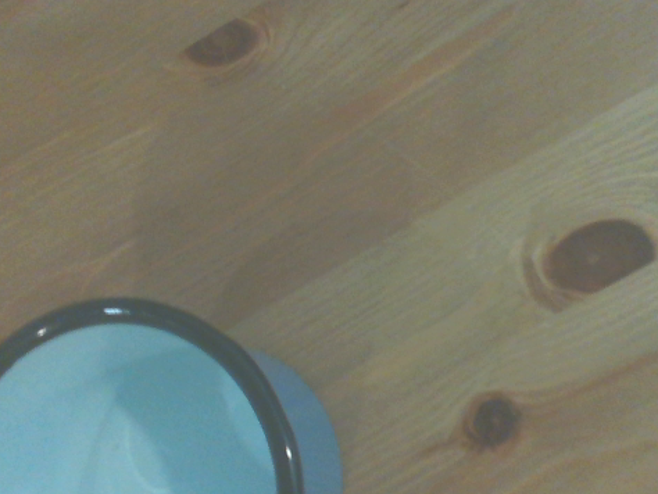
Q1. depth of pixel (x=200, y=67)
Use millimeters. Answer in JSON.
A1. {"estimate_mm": 295}

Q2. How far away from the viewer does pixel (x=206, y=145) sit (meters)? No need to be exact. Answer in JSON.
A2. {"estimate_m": 0.29}

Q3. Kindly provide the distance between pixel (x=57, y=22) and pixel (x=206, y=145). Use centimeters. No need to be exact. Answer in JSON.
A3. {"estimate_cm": 7}

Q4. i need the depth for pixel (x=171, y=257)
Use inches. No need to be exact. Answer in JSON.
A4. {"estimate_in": 11}

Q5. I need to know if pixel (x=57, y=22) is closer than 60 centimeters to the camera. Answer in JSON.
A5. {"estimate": true}

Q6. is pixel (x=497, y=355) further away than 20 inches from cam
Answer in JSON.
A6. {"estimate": false}

